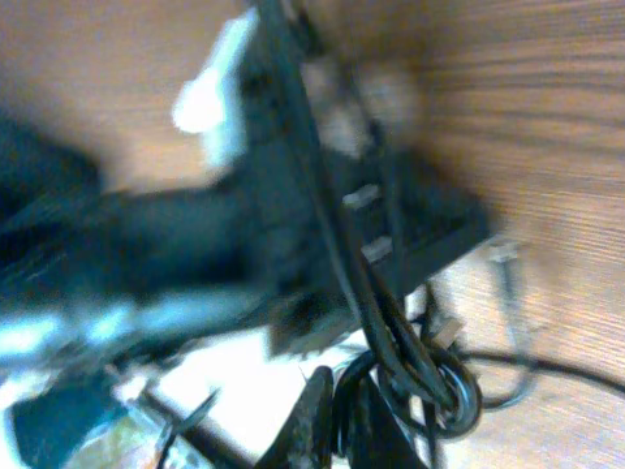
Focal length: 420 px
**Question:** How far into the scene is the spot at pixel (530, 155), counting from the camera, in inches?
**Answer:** I'd estimate 6.5 inches.

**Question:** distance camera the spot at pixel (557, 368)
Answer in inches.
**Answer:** 7.1 inches or so.

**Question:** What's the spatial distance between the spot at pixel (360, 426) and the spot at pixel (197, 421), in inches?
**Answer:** 18.4 inches or so.

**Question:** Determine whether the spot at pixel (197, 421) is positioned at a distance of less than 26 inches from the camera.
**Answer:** Yes

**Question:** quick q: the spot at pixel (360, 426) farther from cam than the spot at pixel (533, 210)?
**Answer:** No

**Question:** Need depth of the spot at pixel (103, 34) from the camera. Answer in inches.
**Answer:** The spot at pixel (103, 34) sits about 15.2 inches away.

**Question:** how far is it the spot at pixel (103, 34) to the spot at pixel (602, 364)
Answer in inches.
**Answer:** About 17.4 inches.

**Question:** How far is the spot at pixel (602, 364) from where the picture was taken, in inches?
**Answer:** Roughly 6.6 inches.

